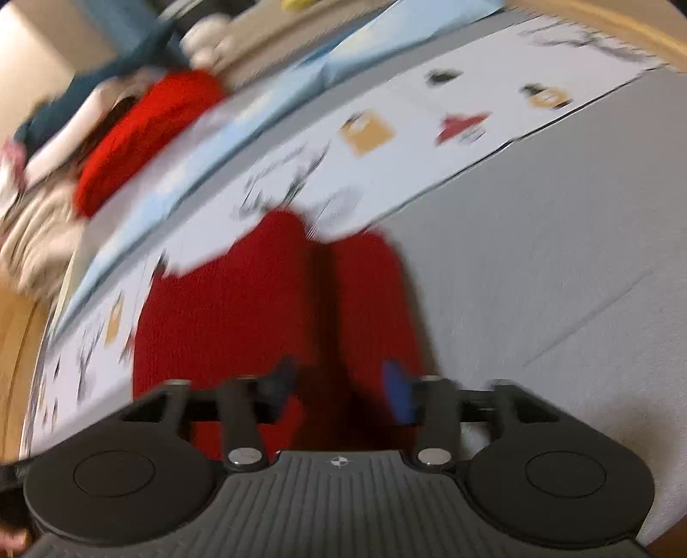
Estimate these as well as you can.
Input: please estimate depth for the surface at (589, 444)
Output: 51 mm, roughly.
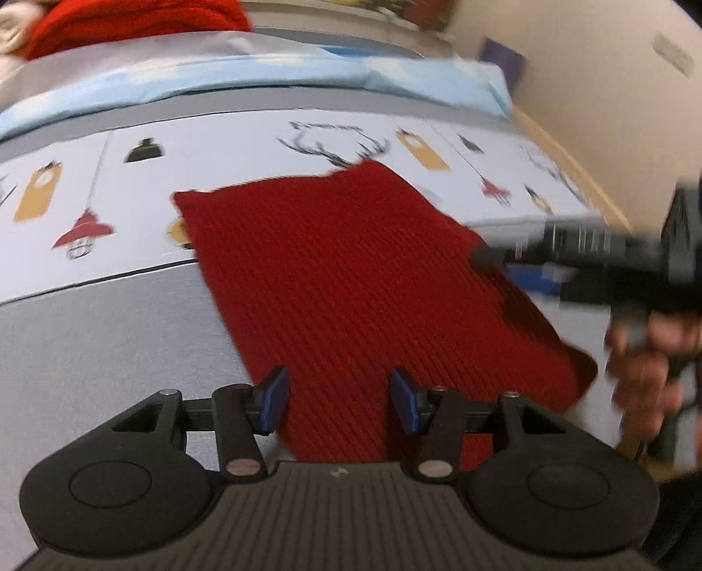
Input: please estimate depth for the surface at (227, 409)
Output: 87 mm, roughly.
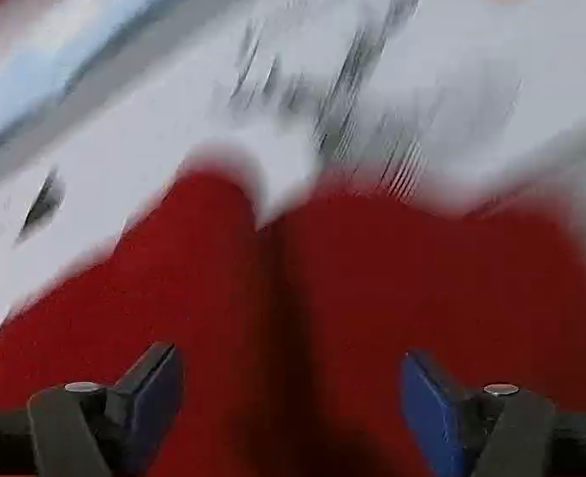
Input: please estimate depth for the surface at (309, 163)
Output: 364 mm, roughly.
